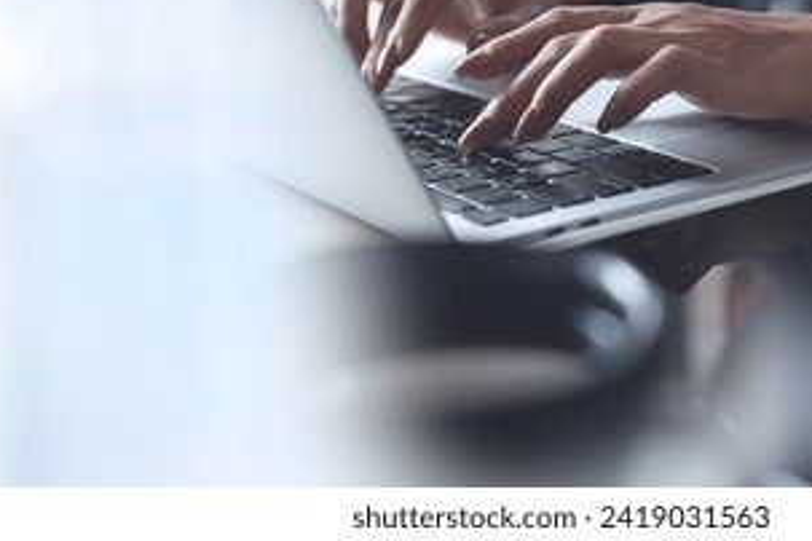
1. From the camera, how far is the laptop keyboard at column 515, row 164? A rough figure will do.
Somewhere near 0.85m.
